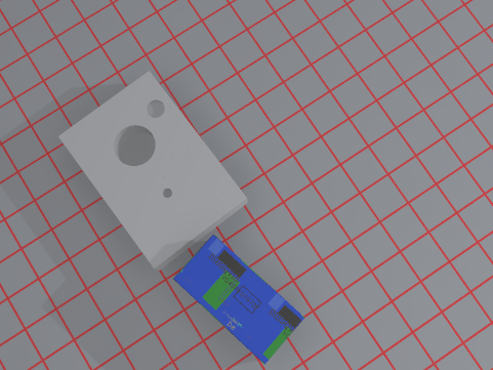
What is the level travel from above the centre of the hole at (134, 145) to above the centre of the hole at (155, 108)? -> around 4 centimetres
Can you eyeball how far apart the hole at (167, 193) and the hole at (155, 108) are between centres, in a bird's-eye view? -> around 9 centimetres
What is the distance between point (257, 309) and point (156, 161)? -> around 18 centimetres
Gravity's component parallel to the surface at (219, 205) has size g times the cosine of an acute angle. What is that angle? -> around 90 degrees
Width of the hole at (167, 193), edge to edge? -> around 1 centimetre
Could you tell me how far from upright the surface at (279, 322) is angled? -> around 90 degrees
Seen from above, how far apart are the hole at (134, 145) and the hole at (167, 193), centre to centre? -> around 6 centimetres
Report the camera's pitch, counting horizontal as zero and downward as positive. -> around 82 degrees
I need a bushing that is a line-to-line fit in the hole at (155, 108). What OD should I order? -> around 2 centimetres
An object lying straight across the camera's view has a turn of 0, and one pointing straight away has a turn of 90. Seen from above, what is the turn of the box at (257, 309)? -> around 42 degrees
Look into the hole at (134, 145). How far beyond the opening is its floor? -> around 4 centimetres
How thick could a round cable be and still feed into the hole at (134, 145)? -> around 4 centimetres
